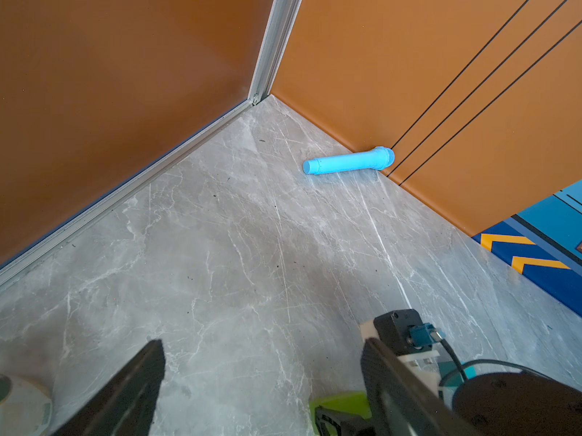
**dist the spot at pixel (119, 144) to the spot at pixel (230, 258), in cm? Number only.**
21.9

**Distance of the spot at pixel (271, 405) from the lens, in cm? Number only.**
27.4

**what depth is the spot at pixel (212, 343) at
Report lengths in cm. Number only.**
27.8

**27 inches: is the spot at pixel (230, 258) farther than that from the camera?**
No.

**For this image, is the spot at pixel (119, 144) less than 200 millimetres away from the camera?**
No.

